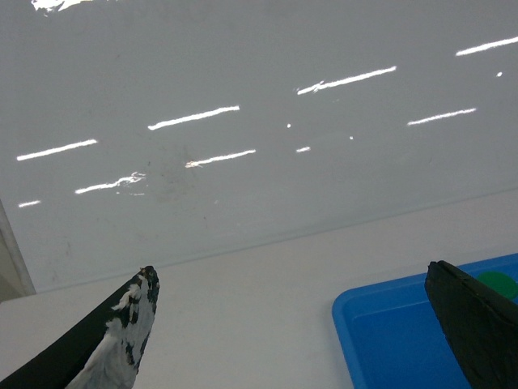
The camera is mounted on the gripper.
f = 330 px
Q1. In which lateral direction, left or right, does the green button near (498, 281) sit relative to the gripper?
A1. right

Q2. Could you work out the full three-part move from my fingertips to the shallow blue tray near (394, 346), in cm? Roughly is fine. Use signs: + is right and down and forward.
A2. +15, +28, +17

Q3. How far forward must the end effector still travel before its fingertips draw even with the green button near (498, 281), in cm? Roughly is fine.
A3. 18

